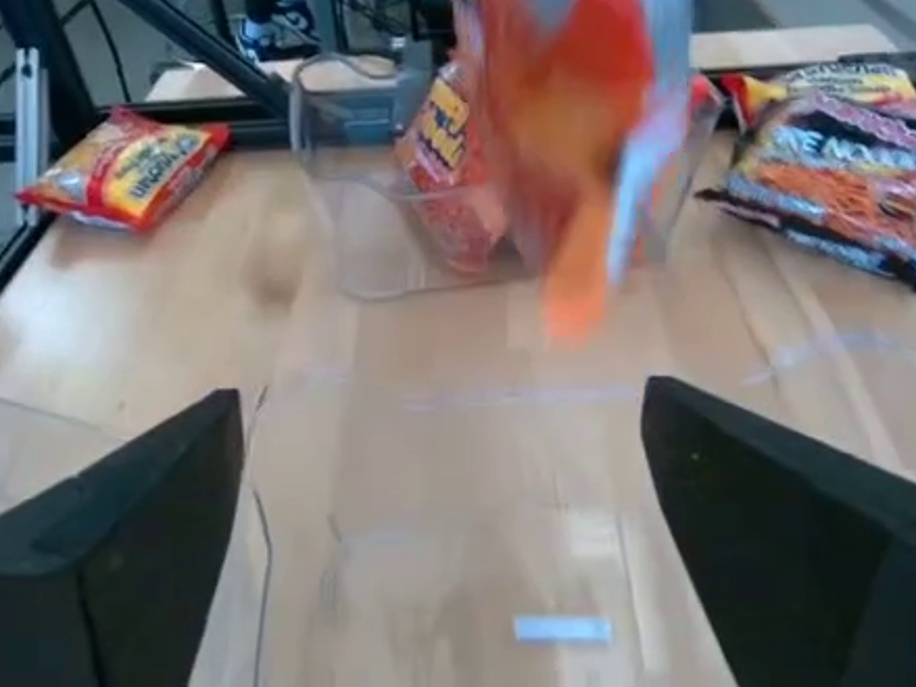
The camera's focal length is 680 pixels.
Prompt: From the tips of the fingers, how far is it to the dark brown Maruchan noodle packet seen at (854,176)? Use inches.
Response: 17.2 inches.

